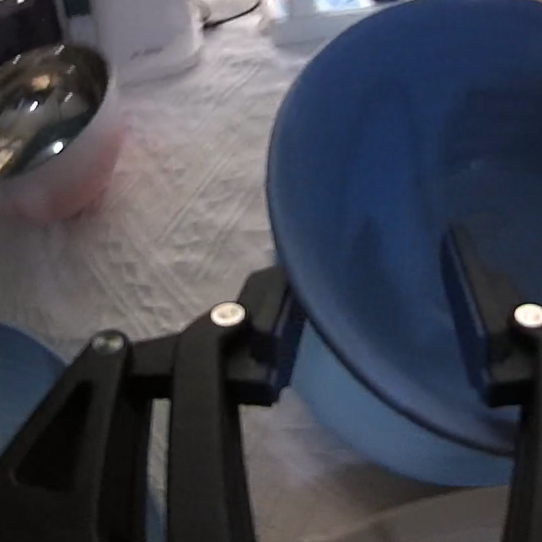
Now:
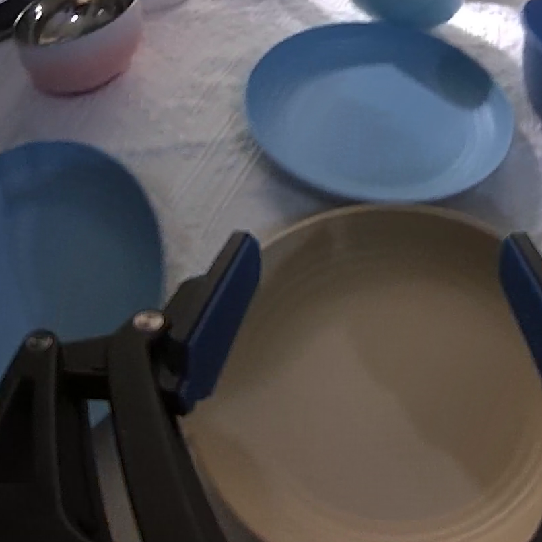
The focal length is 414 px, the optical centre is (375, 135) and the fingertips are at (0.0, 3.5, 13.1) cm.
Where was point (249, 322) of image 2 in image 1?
out of view
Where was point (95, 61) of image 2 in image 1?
[52, 199]
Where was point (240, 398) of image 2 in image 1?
out of view
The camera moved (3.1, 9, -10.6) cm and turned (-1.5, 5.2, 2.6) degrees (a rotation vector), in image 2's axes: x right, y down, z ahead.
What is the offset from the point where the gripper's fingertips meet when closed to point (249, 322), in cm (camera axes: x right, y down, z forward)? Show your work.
Match in image 1: out of view, so can't triangulate
Depth: about 17.6 cm
Right of the camera: about -6.0 cm
Down from the camera: about 8.9 cm
Offset = (right, down, depth) - fingertips = (-6.0, 8.9, 17.6) - (0.0, 3.5, 13.1) = (-6.0, 5.4, 4.5) cm
Between the fingers? no
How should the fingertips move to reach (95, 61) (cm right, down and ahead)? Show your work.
Match in image 1: (52, 199)
Lens distortion: too large to triangulate
Depth: about 25.2 cm
Right of the camera: about -20.8 cm
Down from the camera: about -5.5 cm
Offset = (right, down, depth) - fingertips = (-20.8, -5.5, 25.2) - (0.0, 3.5, 13.1) = (-20.8, -9.0, 12.1) cm
Between the fingers? no
